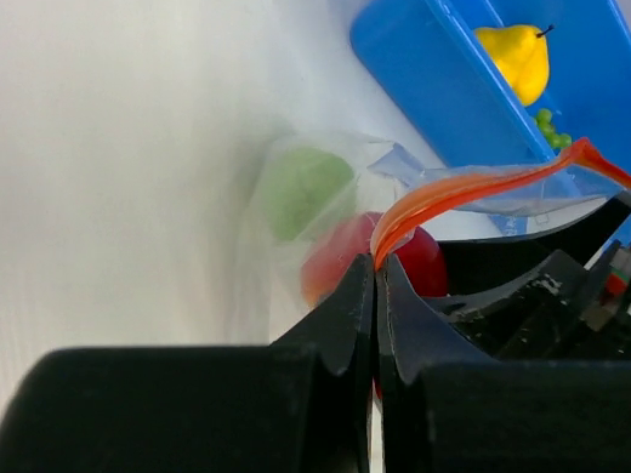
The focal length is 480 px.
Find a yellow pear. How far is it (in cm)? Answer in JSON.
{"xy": [516, 47], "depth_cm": 48.9}
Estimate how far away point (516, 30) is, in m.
0.493
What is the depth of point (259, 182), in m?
0.352
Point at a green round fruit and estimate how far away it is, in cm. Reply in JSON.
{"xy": [306, 177], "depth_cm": 37.4}
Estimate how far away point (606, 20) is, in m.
0.577
